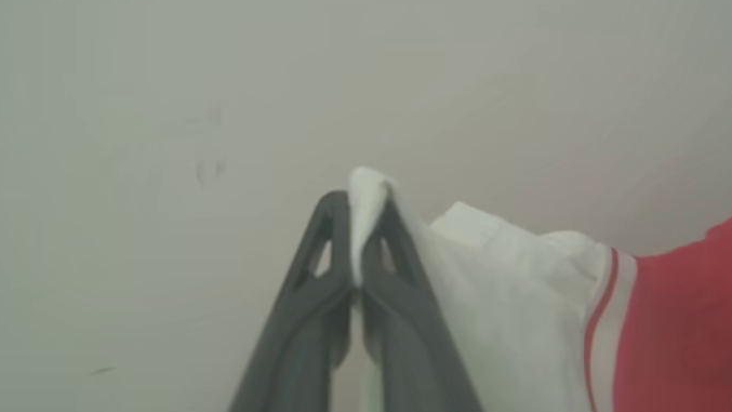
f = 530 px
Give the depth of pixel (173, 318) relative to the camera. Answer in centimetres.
Close to 34.9 centimetres.
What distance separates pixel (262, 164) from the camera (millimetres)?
337 millimetres from the camera.
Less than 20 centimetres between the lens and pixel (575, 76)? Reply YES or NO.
NO.
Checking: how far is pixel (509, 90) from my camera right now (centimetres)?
I'd say 36.3 centimetres.
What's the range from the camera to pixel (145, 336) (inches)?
Close to 13.7 inches.
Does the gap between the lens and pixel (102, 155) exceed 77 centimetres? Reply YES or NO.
NO.
